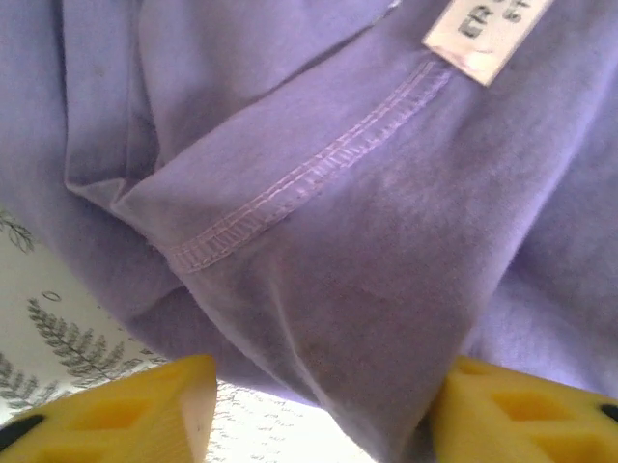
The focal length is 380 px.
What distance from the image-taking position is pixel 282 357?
0.302 ft

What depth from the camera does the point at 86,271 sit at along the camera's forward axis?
0.346 ft

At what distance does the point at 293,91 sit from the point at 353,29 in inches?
0.91

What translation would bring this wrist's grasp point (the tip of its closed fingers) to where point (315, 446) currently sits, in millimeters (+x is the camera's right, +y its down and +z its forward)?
(-1, 48, 50)

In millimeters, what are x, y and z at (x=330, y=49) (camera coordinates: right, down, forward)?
(5, -46, 93)

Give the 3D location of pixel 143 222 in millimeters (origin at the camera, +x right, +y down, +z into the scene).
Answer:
(-41, -2, 91)

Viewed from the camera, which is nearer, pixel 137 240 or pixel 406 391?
pixel 406 391

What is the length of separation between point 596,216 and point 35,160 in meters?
0.140

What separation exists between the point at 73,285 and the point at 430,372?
4.45 inches

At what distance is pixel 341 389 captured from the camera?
0.078 m

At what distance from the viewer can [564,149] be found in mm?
75

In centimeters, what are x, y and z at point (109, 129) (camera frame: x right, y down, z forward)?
(-5.5, -2.8, 10.2)

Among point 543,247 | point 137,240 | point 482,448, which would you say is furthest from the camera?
point 137,240

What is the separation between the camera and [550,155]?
0.075 m

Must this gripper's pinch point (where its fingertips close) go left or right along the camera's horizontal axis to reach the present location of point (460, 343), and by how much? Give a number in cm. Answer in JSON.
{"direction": "right", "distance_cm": 2.7}

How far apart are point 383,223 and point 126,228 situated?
2.87 inches

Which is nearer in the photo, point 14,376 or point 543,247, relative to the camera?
point 543,247

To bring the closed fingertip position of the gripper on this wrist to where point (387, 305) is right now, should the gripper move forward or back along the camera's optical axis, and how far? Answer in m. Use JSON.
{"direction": "back", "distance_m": 0.017}

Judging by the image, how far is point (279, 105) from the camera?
89mm

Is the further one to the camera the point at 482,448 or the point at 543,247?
the point at 543,247

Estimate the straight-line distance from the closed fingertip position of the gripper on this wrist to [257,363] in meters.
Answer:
0.017

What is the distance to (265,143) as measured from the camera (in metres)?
0.087

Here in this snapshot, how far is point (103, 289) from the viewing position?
0.107m

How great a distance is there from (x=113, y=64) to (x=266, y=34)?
44 millimetres

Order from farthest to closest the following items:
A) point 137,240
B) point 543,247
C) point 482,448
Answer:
point 137,240, point 543,247, point 482,448

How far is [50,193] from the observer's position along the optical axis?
0.100 metres

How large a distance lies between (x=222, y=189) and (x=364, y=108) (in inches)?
1.59
